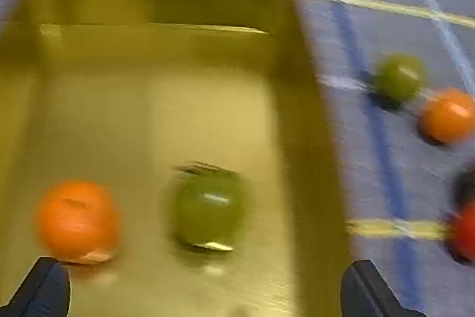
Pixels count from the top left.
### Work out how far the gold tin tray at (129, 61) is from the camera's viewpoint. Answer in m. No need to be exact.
Maybe 0.29 m.

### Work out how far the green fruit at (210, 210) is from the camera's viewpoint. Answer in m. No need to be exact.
Maybe 0.19 m.

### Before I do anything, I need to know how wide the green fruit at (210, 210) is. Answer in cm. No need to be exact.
I'd put it at 3 cm.

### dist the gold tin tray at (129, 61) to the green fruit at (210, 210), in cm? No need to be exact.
Best guess: 14 cm.

